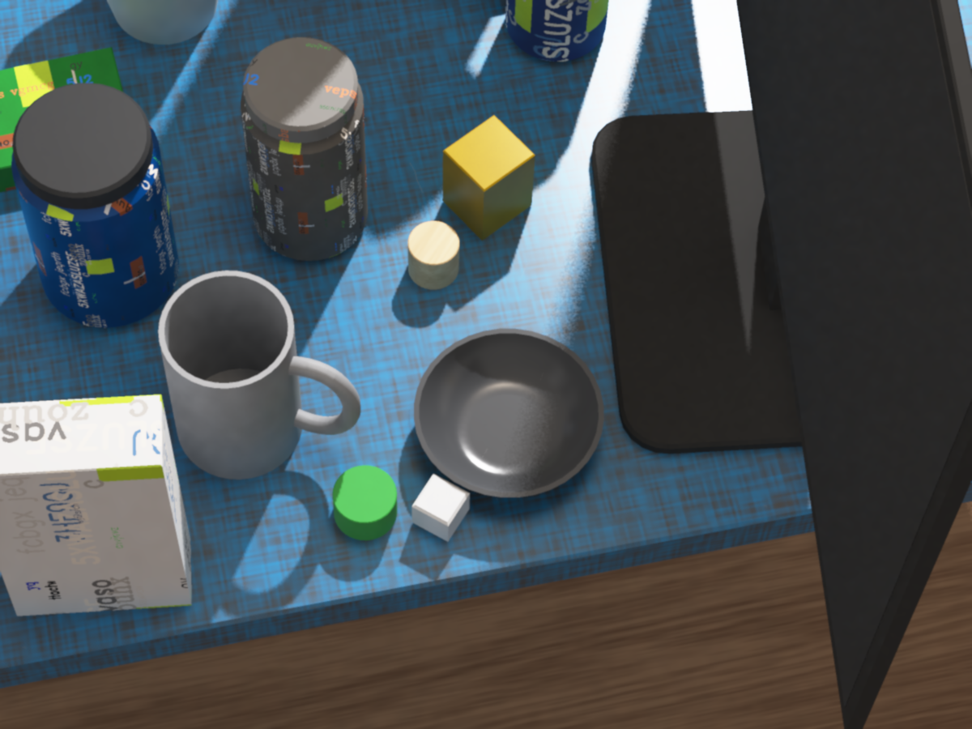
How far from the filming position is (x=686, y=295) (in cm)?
140.6

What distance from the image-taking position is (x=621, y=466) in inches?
53.74

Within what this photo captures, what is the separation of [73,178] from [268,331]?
0.135m

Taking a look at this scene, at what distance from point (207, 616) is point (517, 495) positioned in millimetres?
176

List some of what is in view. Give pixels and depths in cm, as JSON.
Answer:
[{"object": "cylinder", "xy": [364, 502], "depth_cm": 132.6}, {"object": "box", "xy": [91, 507], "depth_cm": 120.6}]

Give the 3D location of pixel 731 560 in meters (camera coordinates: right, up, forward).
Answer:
(0.197, -0.158, 1.996)

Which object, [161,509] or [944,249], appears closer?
[944,249]

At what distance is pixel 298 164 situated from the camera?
52.33 inches

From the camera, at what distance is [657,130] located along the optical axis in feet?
4.788

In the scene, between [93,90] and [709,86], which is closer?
[93,90]

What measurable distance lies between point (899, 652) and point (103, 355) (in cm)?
81.9

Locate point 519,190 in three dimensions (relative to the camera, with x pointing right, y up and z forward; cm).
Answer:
(1.9, 9.9, 141.7)

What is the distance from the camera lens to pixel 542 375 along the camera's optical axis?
1.381 m

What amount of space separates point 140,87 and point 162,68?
19 millimetres

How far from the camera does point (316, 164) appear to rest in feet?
4.368

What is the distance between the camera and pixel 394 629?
77.25 inches

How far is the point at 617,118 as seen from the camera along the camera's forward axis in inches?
57.65

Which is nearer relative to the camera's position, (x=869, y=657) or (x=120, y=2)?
(x=869, y=657)
